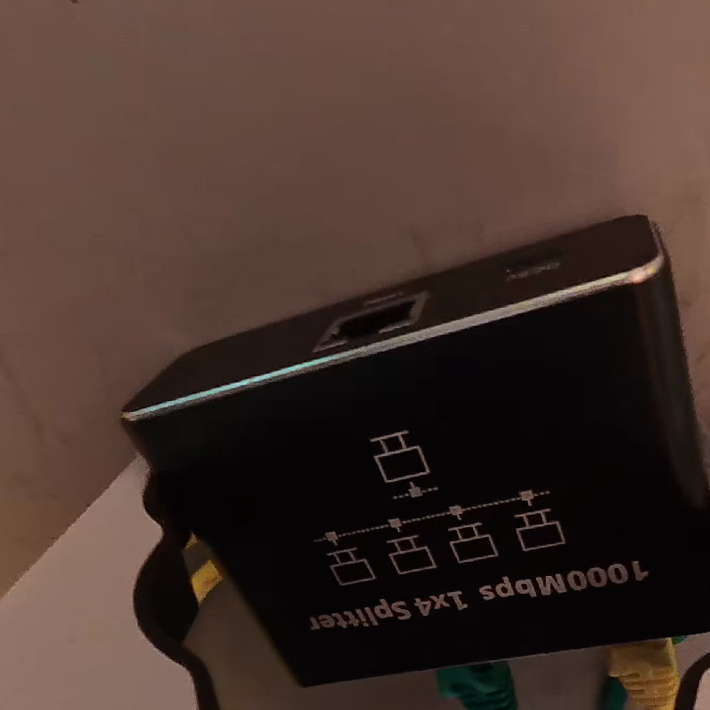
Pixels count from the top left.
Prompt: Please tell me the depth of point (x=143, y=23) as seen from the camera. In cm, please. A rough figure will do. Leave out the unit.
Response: 11

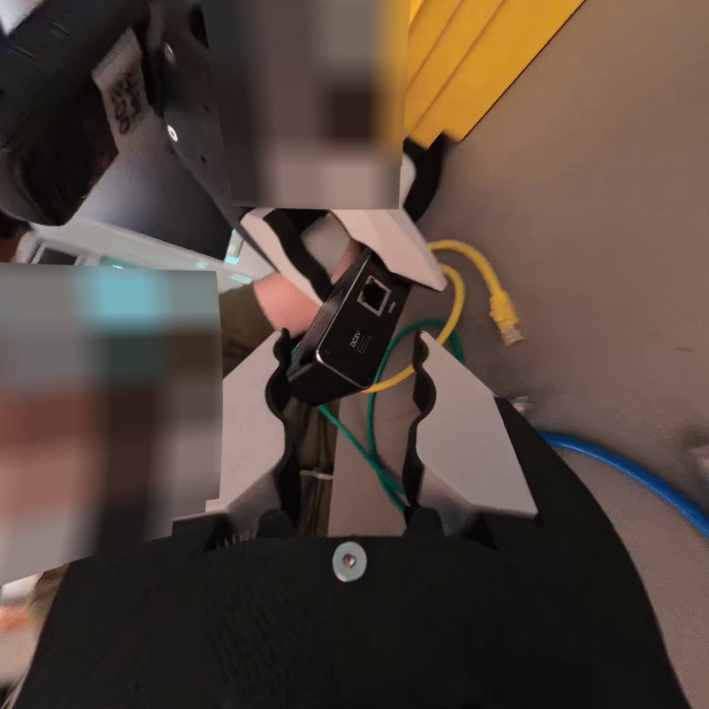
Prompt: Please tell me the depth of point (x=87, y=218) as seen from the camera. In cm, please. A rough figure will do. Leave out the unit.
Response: 187

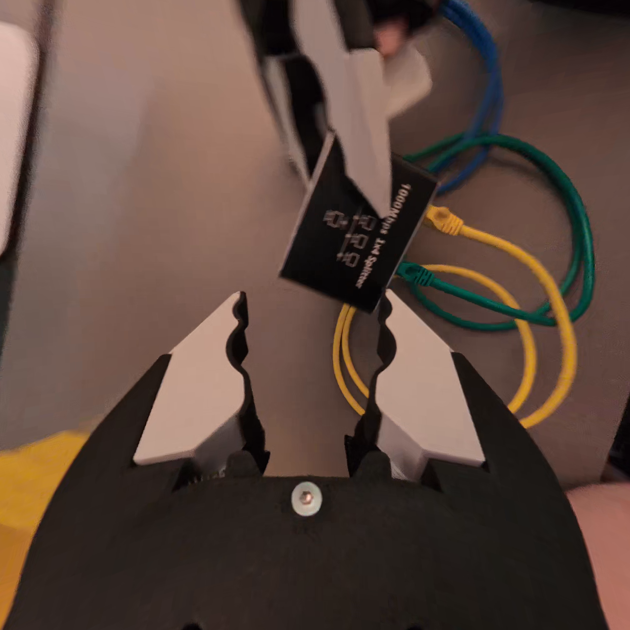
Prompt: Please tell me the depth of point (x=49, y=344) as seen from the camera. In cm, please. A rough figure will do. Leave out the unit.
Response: 26

